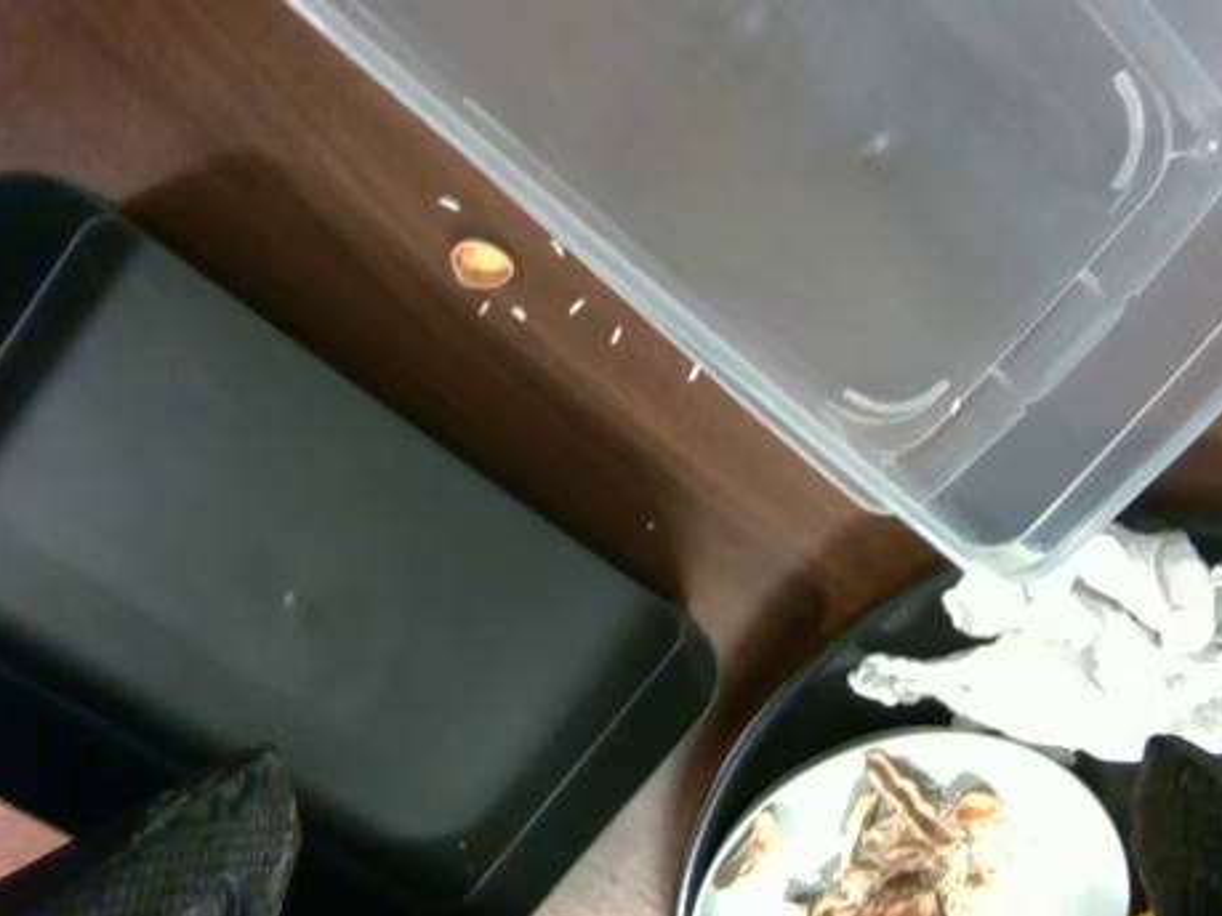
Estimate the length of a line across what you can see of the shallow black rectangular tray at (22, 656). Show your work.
Real size ~ 18.0 cm
Edges: (66, 830), (372, 400)
Size in pixels = sqrt((372 - 66)**2 + (830 - 400)**2) = 528 px
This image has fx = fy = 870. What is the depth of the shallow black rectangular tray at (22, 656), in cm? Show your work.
Distance = focal length * real size / size in pixels = 870 * 18.0 / 528 = 29.7 cm
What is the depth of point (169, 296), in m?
0.29
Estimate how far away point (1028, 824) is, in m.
0.36
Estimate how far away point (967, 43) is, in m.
0.30
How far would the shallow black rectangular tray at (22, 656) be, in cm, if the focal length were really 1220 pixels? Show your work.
Distance = focal length * real size / size in pixels = 1220 * 18.0 / 528 = 41.6 cm
